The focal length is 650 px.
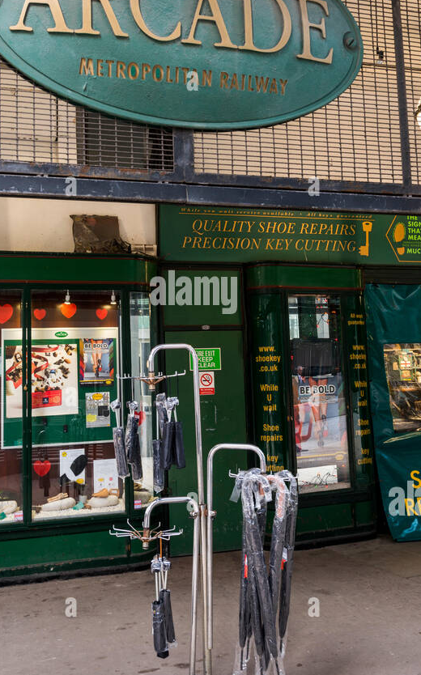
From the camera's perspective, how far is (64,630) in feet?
16.0

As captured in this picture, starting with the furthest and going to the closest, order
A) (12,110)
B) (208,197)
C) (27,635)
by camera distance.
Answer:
(12,110) → (27,635) → (208,197)

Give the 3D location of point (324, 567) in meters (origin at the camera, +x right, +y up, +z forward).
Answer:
(1.10, -2.23, 6.34)

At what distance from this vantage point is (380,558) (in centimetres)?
664

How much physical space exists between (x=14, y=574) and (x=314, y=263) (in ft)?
14.5

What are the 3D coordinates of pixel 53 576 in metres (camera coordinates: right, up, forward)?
(-1.48, -2.25, 6.09)

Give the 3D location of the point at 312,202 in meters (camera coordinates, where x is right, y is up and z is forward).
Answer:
(0.56, 0.75, 3.59)

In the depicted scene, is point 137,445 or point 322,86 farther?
point 137,445

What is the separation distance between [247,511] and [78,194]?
1791 mm

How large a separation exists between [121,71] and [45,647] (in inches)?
151

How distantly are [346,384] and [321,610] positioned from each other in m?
2.85

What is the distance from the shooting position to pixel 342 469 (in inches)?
291

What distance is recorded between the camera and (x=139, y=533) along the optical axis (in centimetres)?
376

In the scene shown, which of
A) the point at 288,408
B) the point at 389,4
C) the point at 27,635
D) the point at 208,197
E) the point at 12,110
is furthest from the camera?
the point at 288,408

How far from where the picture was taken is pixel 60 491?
6382 millimetres

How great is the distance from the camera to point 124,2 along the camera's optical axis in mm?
3313

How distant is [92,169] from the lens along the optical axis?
323 centimetres

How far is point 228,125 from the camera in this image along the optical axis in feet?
11.4

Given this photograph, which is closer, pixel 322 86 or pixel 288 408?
pixel 322 86

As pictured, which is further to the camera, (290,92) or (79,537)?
(79,537)

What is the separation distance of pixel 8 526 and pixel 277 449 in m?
2.82

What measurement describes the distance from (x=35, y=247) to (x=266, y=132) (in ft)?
9.63

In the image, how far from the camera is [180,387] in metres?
6.93
